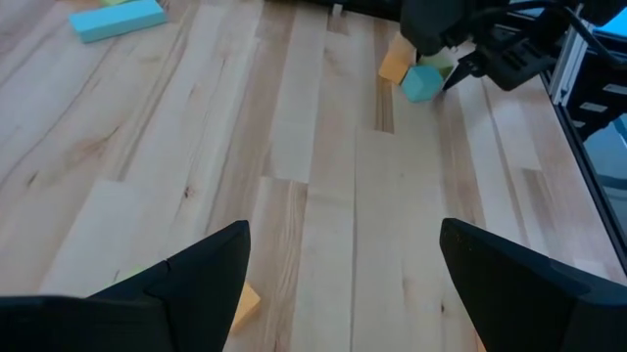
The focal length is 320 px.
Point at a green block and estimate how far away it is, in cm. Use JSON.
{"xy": [445, 67], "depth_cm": 38.2}
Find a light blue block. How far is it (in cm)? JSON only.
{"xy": [421, 84], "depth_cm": 36.0}
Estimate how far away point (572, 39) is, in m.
0.416
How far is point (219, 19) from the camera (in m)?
0.392
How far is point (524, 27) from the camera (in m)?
0.483
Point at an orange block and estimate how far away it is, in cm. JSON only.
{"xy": [249, 304], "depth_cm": 20.5}
